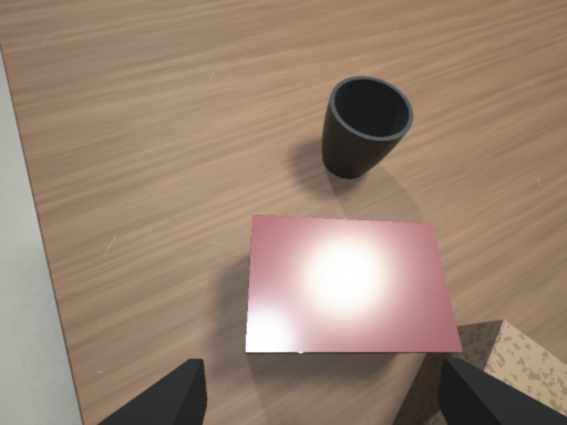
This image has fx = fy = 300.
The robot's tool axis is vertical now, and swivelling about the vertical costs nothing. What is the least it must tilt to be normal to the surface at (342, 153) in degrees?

83

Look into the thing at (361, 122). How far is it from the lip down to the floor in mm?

57

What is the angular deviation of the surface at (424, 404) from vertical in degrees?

0

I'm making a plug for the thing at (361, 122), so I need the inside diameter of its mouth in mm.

53

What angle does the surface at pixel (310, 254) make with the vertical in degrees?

90

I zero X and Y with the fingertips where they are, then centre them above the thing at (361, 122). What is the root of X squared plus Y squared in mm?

171

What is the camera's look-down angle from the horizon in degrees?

63

